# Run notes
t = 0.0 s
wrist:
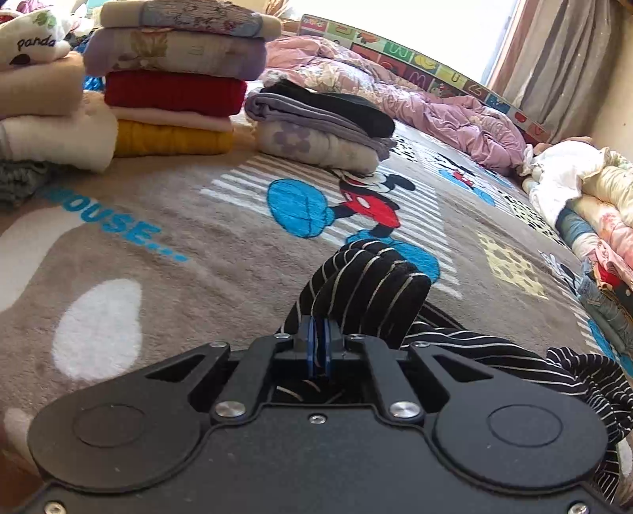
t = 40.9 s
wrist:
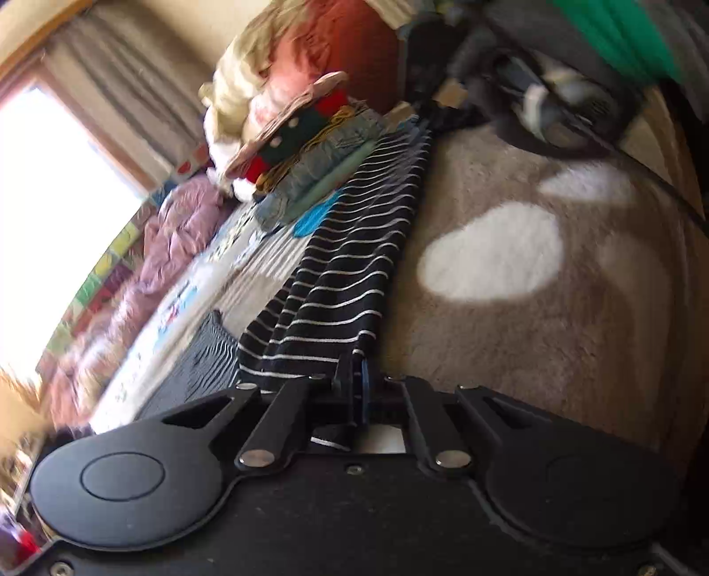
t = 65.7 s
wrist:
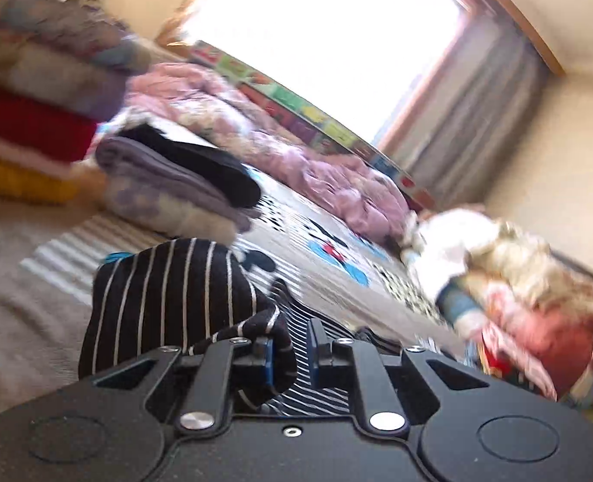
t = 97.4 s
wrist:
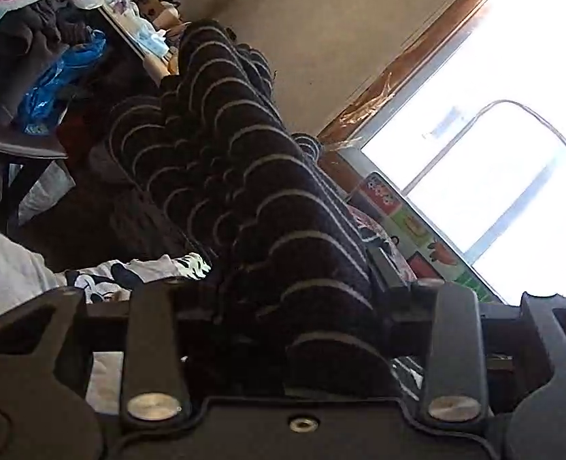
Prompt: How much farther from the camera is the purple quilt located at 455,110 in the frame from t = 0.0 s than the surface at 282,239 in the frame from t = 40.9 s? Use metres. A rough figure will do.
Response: 0.95 metres.

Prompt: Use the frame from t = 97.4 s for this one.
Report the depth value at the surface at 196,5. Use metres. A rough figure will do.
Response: 1.95 metres.

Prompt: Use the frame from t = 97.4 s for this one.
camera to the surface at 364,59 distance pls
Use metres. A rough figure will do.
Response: 1.96 metres.

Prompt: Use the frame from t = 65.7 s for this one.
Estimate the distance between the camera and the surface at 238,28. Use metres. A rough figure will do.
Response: 1.55 metres.

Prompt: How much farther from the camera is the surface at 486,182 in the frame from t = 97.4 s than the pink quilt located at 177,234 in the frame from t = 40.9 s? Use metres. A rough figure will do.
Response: 0.58 metres.

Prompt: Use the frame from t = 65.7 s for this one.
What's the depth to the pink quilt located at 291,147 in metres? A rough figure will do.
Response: 1.50 metres.

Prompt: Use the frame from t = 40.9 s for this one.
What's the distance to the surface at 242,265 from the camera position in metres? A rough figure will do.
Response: 0.49 metres.

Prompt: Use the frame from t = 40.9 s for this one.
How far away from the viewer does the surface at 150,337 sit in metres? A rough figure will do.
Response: 0.84 metres.

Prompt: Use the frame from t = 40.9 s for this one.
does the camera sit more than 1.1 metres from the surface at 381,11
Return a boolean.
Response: False

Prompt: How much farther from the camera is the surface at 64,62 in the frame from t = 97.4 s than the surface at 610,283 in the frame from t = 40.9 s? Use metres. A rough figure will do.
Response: 0.85 metres.

